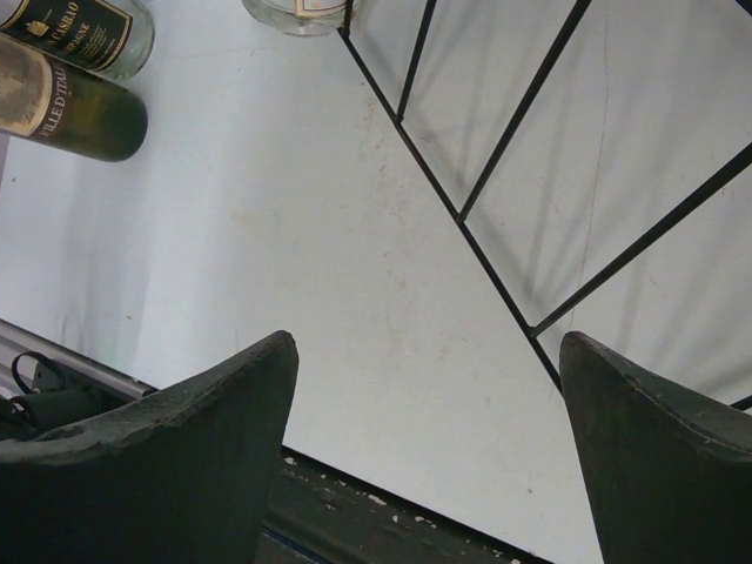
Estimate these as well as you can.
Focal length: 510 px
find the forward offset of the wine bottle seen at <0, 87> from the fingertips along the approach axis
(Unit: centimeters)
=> 26.7 centimetres
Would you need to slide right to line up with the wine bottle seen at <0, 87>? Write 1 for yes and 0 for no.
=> 0
